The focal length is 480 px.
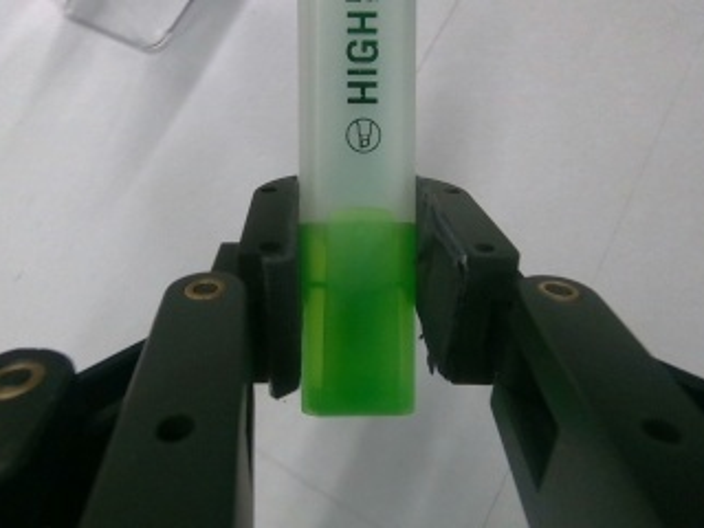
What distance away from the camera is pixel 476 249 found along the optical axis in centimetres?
8.0

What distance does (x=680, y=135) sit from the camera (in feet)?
0.595

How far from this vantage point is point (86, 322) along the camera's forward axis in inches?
6.96

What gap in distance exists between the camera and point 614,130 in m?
0.184

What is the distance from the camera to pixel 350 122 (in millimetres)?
89

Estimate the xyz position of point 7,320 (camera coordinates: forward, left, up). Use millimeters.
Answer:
(179, 135, -22)

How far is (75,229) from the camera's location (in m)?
0.187

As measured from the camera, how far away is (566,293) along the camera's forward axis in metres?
0.082

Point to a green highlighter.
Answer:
(357, 199)

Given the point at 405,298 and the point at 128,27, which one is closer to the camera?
the point at 405,298

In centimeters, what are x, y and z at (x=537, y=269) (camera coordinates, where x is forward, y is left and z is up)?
(17.2, -6.5, -0.2)

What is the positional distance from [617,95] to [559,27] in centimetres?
3.7

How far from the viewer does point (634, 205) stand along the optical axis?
0.577 feet

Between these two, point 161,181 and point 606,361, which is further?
point 161,181

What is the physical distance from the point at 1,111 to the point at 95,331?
11.5 centimetres

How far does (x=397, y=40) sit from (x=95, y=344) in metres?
0.154

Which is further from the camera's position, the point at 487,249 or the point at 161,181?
the point at 161,181

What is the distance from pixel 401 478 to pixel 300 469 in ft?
0.111
